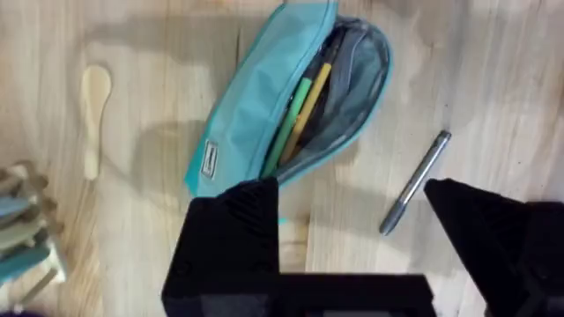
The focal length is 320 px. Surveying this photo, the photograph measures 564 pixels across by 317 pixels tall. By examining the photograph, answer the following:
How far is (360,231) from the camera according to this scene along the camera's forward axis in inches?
15.35

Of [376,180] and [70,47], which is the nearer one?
[70,47]

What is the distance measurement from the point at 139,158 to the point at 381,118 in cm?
26.1

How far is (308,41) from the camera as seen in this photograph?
246 mm

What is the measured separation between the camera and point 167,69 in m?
0.309

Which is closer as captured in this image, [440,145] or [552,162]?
[440,145]

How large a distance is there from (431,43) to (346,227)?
0.745 ft

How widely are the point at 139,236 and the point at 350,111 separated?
254 millimetres

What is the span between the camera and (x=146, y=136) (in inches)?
12.62

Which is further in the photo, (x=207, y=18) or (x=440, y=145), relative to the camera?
(x=440, y=145)

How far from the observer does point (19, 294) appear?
13.30 inches

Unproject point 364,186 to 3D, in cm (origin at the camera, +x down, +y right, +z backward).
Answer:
(2.9, 10.0, -37.6)

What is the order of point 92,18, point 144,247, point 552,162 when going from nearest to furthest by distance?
point 92,18 < point 144,247 < point 552,162

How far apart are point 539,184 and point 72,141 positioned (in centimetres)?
55.4

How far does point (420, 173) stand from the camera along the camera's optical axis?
1.239 ft

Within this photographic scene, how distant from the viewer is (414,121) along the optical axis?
0.368 m

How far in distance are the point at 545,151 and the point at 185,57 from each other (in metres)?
0.449

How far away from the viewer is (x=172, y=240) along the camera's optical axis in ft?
1.154

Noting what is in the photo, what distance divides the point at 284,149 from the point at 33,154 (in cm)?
24.0

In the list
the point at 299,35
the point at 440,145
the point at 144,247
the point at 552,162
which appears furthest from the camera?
the point at 552,162

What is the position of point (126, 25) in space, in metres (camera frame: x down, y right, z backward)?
(-0.124, -0.140, -0.293)

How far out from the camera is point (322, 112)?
1.038 ft

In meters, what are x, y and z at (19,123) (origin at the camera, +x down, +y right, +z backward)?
(-0.035, -0.241, -0.298)
